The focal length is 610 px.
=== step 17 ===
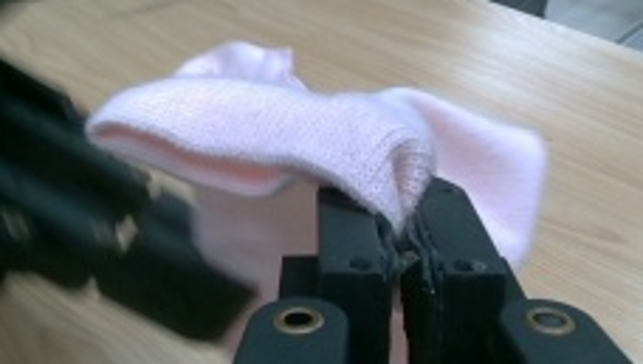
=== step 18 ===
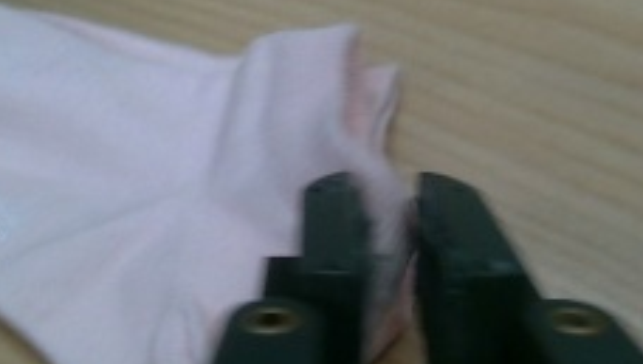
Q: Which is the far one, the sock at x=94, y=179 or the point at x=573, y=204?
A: The sock at x=94, y=179
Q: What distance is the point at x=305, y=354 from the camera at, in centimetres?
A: Approx. 6.6 cm
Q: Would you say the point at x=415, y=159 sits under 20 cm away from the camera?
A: Yes
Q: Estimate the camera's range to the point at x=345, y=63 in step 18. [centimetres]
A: Approx. 15.1 cm
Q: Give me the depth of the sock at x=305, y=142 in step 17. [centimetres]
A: Approx. 10.1 cm
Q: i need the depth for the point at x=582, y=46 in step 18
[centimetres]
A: Approx. 15.1 cm
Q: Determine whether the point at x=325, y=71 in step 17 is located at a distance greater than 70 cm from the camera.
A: No
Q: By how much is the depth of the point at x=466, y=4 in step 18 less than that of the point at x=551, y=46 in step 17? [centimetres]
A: 31.7 cm
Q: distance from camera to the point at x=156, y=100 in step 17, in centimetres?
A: Approx. 11.1 cm
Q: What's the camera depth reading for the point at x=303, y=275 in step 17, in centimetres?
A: Approx. 9.1 cm
